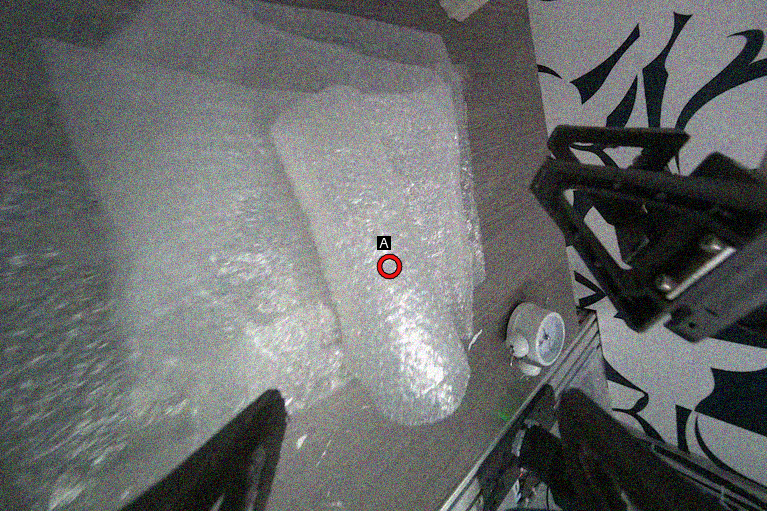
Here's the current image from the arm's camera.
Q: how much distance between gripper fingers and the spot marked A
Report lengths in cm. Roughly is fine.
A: Around 13cm, I'd say.
